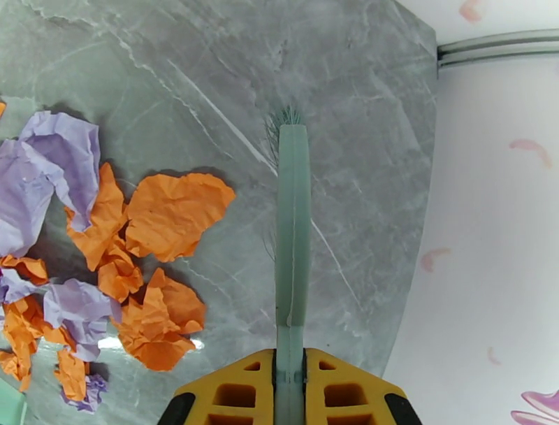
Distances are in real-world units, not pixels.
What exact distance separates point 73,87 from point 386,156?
0.33 m

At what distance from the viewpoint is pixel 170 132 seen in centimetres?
21.6

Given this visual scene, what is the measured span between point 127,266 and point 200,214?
74mm

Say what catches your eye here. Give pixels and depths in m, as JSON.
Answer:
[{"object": "thin green brush", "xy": [291, 224], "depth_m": 0.082}, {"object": "scraps", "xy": [126, 259], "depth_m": 0.200}]

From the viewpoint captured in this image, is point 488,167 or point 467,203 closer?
point 488,167

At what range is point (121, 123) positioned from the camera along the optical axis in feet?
0.64

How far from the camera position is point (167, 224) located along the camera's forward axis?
215 millimetres

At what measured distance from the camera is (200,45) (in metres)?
0.21

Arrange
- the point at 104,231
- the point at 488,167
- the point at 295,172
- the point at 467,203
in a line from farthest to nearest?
1. the point at 467,203
2. the point at 488,167
3. the point at 104,231
4. the point at 295,172

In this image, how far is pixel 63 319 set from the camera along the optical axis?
0.555ft

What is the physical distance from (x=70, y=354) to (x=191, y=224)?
166 mm

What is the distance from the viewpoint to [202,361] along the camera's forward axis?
0.25m

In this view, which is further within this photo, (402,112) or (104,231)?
(402,112)

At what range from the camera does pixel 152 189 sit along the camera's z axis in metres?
0.21

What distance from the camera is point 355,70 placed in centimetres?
29.1

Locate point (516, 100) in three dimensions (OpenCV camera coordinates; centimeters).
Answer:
(33.8, -16.6, 30.1)

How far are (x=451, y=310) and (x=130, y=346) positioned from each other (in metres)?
0.43

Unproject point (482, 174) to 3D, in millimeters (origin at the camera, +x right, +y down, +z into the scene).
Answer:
(290, -58, 363)
